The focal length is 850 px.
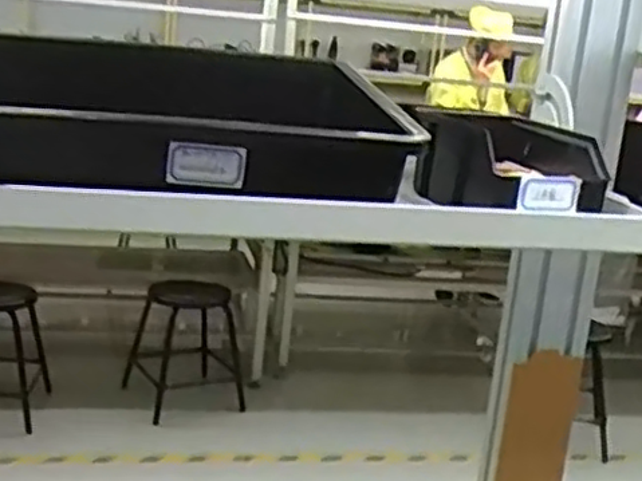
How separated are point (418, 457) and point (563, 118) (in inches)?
81.75

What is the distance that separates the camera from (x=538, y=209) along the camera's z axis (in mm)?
673

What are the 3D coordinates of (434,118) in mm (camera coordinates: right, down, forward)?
(100, -107, 752)

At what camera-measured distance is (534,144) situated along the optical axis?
78.1 cm

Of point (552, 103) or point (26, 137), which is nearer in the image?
point (26, 137)

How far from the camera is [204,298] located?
2777mm

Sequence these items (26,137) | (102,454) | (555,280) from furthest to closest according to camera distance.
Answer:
(102,454) → (555,280) → (26,137)

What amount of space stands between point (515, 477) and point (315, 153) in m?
0.501

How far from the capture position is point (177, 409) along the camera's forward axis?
2.736m

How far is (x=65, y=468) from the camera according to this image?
2542 mm

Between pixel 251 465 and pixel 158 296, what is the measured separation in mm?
640

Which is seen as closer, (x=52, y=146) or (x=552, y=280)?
(x=52, y=146)

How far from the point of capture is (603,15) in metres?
0.826

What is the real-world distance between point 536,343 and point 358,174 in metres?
0.368

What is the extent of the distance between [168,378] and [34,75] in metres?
1.986

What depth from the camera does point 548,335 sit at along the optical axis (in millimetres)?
891

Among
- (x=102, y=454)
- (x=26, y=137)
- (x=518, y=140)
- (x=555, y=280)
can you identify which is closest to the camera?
(x=26, y=137)

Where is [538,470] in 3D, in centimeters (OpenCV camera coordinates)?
(23.6, 25.0, 93.6)

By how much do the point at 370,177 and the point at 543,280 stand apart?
0.328 m

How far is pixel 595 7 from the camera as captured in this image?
2.697 ft

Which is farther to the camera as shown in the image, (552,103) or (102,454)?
(102,454)

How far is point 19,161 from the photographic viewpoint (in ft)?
1.965

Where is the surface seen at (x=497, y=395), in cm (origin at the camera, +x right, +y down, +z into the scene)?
(19.1, 16.8, 92.7)
